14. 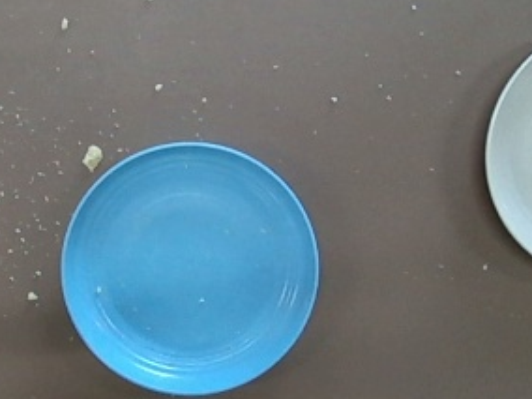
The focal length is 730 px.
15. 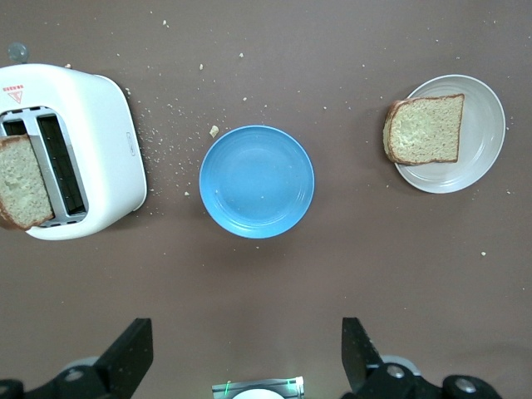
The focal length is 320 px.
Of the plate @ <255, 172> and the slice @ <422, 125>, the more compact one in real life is the slice.
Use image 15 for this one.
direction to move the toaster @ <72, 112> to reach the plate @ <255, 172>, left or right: right
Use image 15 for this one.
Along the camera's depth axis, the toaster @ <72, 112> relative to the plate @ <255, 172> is closer.
